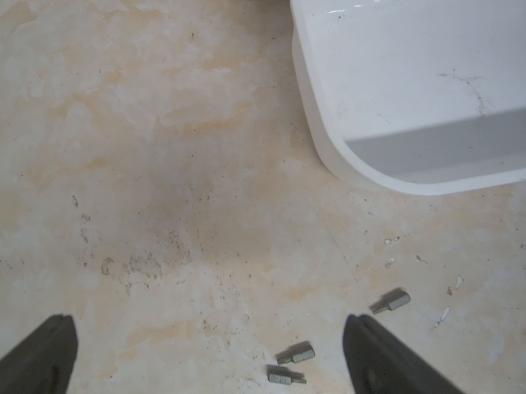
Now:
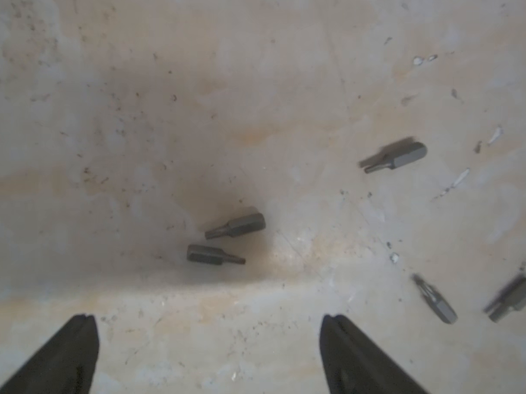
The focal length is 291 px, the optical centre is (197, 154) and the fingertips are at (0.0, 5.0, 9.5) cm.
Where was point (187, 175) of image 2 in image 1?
[262, 321]
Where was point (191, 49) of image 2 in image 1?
[256, 248]
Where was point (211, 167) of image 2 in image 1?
[275, 315]
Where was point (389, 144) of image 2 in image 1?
[385, 293]
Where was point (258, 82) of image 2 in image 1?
[295, 263]
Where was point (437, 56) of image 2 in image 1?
[399, 237]
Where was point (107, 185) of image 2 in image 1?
[216, 330]
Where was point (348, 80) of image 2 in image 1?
[347, 257]
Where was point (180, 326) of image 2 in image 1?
out of view
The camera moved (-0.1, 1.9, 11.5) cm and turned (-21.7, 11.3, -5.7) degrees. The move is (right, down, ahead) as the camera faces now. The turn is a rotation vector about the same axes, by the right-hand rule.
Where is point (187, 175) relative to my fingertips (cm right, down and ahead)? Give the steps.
Same point in image 1: (262, 321)
Lens distortion: small, but non-square pixels can throw off triangulation
Depth by eye: about 11.7 cm
Right of the camera = (x - centre x) * depth / focal length = (187 - 197) * 11.7 / 291 = -0.4 cm
Down from the camera = (y - centre y) * depth / focal length = (175 - 154) * 11.7 / 291 = 0.8 cm
From the fingertips = (right, down, depth) - fingertips = (-0.4, 0.8, 11.7) - (0.0, 5.0, 9.5) = (-0.4, -4.2, 2.2) cm
Between the fingers? no
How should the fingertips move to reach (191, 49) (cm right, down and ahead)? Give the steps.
Same point in image 1: (256, 248)
Lens distortion: small, but non-square pixels can throw off triangulation
Depth by eye: about 11.0 cm
Right of the camera: about -0.2 cm
Down from the camera: about -3.7 cm
From the fingertips = (right, down, depth) - fingertips = (-0.2, -3.7, 11.0) - (0.0, 5.0, 9.5) = (-0.2, -8.7, 1.5) cm
Between the fingers? no
